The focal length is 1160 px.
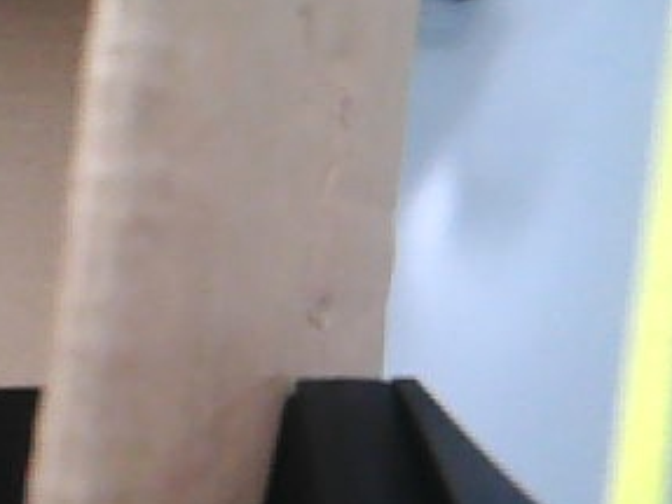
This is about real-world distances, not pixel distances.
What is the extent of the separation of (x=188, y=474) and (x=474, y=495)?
0.071ft

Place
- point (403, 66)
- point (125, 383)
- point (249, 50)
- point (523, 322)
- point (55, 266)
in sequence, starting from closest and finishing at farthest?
point (125, 383) < point (249, 50) < point (403, 66) < point (55, 266) < point (523, 322)

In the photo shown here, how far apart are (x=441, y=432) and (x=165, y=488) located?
2.9 centimetres

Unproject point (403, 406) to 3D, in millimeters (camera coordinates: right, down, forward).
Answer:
(6, 13, 107)

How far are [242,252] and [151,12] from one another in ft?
0.092

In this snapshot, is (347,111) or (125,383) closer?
(125,383)

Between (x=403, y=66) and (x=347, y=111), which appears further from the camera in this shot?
(x=403, y=66)

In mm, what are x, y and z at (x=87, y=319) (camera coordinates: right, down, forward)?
(-16, 4, 75)

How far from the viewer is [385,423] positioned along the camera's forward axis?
10.5 centimetres

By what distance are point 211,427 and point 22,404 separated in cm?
2.1

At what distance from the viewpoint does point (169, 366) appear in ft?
0.268

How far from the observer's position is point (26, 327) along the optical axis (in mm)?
331

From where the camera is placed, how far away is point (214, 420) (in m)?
0.091

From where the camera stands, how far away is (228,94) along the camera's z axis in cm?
9.5

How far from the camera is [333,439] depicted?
102mm

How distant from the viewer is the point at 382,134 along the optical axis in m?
0.191

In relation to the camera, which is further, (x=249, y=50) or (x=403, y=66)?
(x=403, y=66)

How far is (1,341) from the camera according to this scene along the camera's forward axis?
332 mm

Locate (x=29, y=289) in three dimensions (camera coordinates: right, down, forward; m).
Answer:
(-0.088, 0.011, 0.332)

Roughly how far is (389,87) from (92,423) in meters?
0.126

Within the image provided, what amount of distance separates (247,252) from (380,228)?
9.9 centimetres

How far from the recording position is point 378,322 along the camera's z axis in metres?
0.212

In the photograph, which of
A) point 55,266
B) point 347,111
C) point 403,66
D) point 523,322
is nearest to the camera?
point 347,111
